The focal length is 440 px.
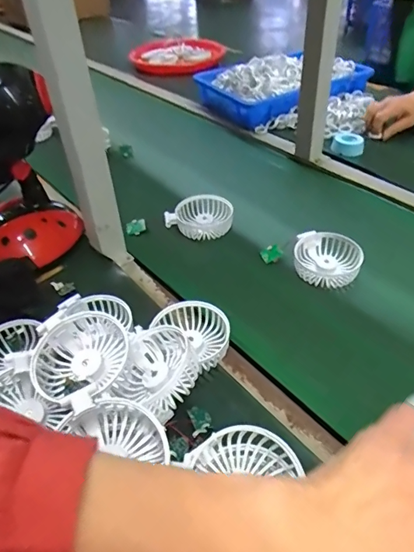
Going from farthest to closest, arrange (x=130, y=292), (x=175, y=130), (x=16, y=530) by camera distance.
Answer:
(x=175, y=130) → (x=130, y=292) → (x=16, y=530)

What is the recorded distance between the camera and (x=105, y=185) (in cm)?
55.6

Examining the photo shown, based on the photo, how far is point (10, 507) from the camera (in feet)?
0.648

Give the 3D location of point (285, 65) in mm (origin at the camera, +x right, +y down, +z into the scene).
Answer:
(181, -488, 1008)

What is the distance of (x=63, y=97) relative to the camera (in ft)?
1.527

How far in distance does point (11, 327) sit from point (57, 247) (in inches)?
7.21

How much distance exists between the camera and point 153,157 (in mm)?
914

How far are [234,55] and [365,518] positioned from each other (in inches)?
51.99

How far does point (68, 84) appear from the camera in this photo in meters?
0.460

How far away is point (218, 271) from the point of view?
2.513 feet

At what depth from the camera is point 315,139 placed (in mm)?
802

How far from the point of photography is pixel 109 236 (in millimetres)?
597

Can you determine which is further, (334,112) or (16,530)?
(334,112)

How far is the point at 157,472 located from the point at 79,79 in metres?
0.408

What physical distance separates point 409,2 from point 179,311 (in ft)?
6.439

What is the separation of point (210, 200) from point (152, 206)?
304mm

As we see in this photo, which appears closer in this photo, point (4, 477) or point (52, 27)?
point (4, 477)

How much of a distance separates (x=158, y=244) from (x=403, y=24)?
1757 millimetres

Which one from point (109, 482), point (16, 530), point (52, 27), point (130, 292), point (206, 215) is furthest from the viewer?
point (206, 215)

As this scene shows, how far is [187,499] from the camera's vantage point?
0.212m

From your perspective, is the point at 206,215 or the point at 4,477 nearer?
the point at 4,477

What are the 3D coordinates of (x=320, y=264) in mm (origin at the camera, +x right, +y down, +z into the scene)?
(156, -16, 597)

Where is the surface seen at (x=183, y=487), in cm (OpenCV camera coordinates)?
(-1.1, 10.5, 21.7)
